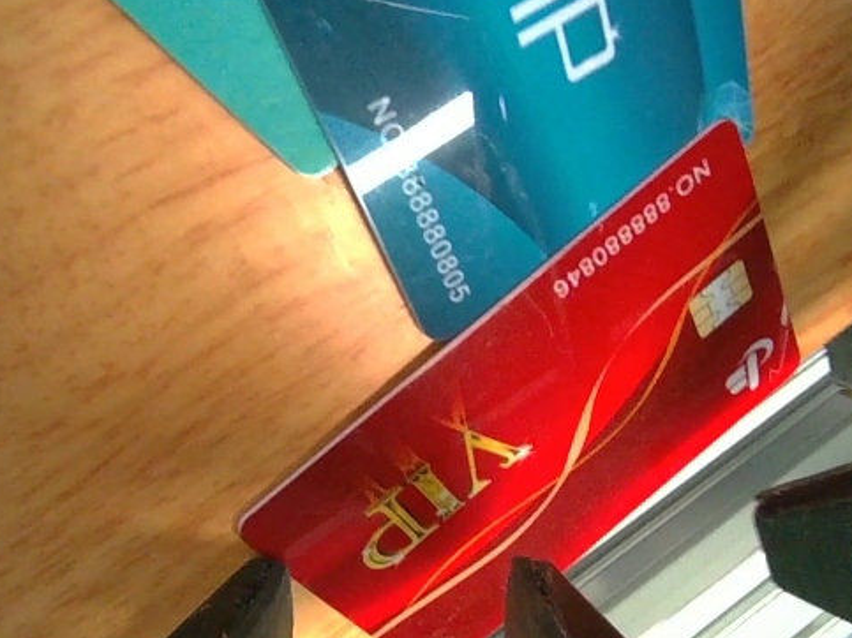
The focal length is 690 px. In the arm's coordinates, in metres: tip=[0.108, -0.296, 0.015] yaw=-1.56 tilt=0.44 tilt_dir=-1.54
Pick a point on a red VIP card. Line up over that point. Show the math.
Red VIP card: at (517, 446)
Where the gripper would land: (377, 564)
Offset right in the picture ~ 0.021 m
Offset up in the picture ~ 0.015 m
Picture right, in the arm's axes = (cos(yaw), sin(yaw)) = (cos(-1.56), sin(-1.56)) = (0.011, -1.000)
Picture up, in the arm's axes = (-sin(yaw), cos(yaw)) = (1.000, 0.011)
Move = offset right * picture right + offset up * picture up = 0.021 * (0.011, -1.000) + 0.015 * (1.000, 0.011) = (0.015, -0.021) m
New position = tip + move = (0.108, -0.296) + (0.015, -0.021) = (0.123, -0.317) m
Distance to move = sqrt(0.015**2 + (-0.021)**2) = 0.026 m
Lined up to begin with (within 0.02 m)? 0.026 >= 0.02, so no
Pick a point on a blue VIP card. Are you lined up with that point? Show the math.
Blue VIP card: at (498, 83)
Where the gripper would land: (377, 564)
Offset right in the picture ~ 0.014 m
Offset up in the picture ~ 0.066 m
Picture right, in the arm's axes = (cos(yaw), sin(yaw)) = (cos(-1.56), sin(-1.56)) = (0.011, -1.000)
Picture up, in the arm's axes = (-sin(yaw), cos(yaw)) = (1.000, 0.011)
Move = offset right * picture right + offset up * picture up = 0.014 * (0.011, -1.000) + 0.066 * (1.000, 0.011) = (0.066, -0.013) m
New position = tip + move = (0.108, -0.296) + (0.066, -0.013) = (0.174, -0.309) m
Distance to move = sqrt(0.066**2 + (-0.013)**2) = 0.067 m
Lined up (within 0.02 m)? 0.067 >= 0.02, so no
